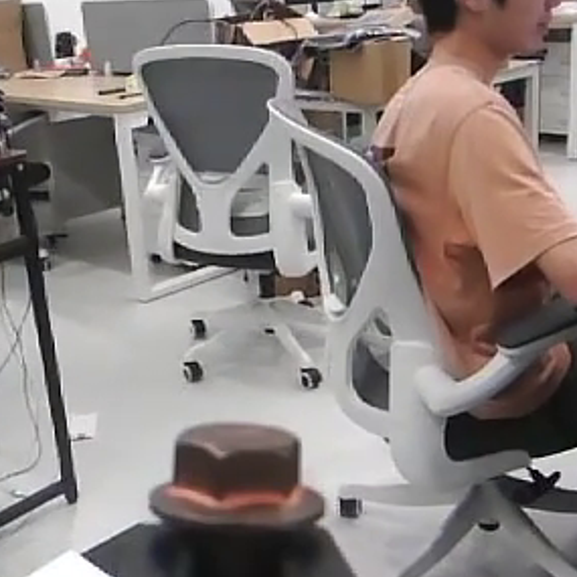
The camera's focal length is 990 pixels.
Input: the depth at the sleeve? Don't use digits.
Output: four feet
Input: Does the sleeve measure wider than 0.3 feet across? Answer yes or no.
Output: yes
